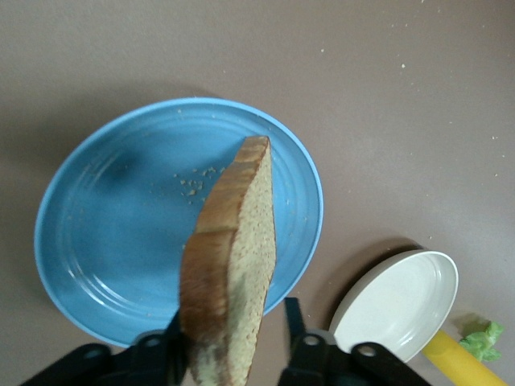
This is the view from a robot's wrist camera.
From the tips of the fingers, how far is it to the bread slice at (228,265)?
7.3 cm in a straight line.
